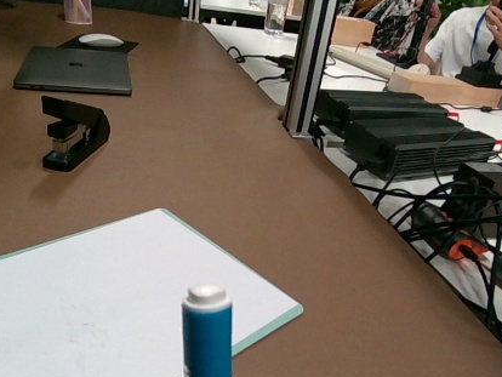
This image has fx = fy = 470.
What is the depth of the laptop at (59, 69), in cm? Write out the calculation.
Real size ≈ 21.4 cm
Edge pixels: (20, 67), (129, 73)
Size in the image = √((129 − 20)² + (73 − 67)²) = 109 px
Distance = focal length × real size / size in the image = 470 × 21.4 / 109 = 92.3 cm
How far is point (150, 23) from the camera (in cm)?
162.1
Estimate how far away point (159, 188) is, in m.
0.596
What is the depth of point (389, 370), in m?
0.385
